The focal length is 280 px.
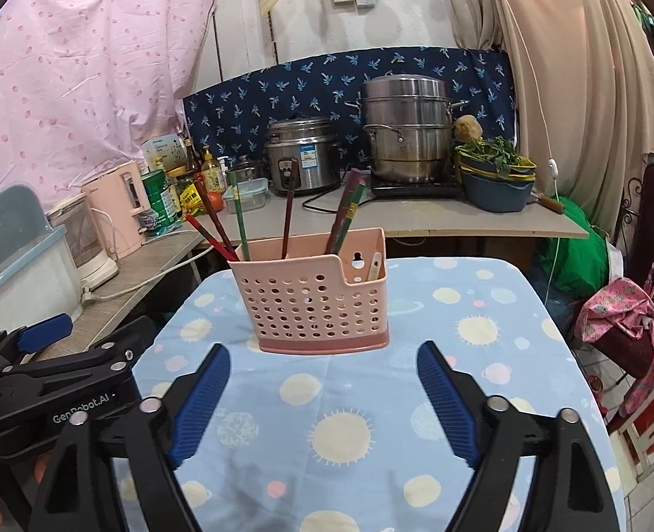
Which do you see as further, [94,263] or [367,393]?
[94,263]

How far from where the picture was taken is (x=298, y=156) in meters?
0.843

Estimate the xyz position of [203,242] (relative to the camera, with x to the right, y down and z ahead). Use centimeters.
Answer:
(-32.8, -6.3, 69.5)

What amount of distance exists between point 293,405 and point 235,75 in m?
1.350

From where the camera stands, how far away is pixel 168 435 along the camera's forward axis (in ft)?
0.193

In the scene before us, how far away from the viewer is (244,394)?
1.040 ft

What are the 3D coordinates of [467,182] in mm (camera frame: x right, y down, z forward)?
(391, -235, 691)

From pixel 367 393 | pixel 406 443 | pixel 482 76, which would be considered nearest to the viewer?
pixel 406 443

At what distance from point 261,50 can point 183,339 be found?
4.062ft

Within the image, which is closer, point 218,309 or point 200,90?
point 218,309

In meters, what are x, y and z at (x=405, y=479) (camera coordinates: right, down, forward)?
(0.074, 0.199, 0.199)

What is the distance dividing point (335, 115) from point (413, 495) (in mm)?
1170

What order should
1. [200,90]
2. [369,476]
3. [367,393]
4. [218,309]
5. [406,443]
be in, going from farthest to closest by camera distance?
1. [200,90]
2. [218,309]
3. [367,393]
4. [406,443]
5. [369,476]

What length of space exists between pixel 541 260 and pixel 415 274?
1.908 ft

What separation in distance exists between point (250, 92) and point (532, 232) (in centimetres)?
114.1

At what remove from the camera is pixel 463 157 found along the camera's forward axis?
0.678 metres

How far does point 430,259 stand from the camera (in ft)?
1.769

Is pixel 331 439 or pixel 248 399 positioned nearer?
pixel 331 439

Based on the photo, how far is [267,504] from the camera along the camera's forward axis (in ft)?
0.627

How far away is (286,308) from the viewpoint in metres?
0.339

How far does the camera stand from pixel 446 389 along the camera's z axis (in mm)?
78

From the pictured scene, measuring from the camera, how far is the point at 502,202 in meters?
0.631

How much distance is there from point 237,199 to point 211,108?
1.025 m
